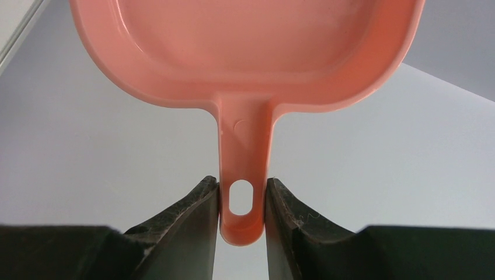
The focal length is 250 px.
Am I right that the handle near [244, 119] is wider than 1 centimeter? yes
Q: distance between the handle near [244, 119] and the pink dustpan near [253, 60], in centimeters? 3.3 centimeters
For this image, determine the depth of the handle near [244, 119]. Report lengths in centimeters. 12.2 centimeters
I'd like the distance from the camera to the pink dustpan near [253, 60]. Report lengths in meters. 0.131 meters
